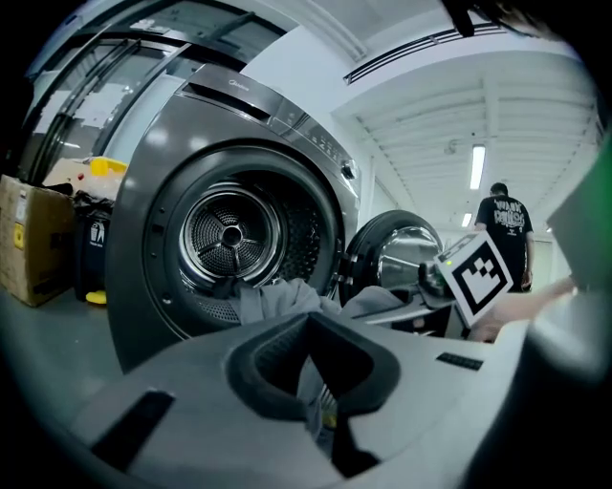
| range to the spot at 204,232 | 58.1 cm |
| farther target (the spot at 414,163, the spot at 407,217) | the spot at 414,163 |
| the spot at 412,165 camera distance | 230.1 cm |
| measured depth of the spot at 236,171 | 23.6 cm |
